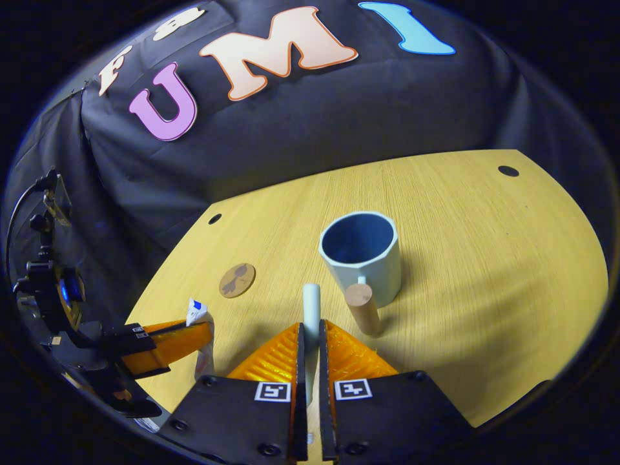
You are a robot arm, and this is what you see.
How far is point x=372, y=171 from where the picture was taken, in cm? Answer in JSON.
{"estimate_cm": 50.0}
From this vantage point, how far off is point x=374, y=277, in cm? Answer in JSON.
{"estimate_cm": 17.7}
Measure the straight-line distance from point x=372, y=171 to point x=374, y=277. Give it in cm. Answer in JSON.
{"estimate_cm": 40.9}
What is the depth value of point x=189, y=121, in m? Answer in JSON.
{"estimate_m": 0.459}
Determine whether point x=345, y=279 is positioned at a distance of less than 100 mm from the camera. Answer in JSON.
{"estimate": false}
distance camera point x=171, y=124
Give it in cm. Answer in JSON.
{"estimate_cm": 44.9}
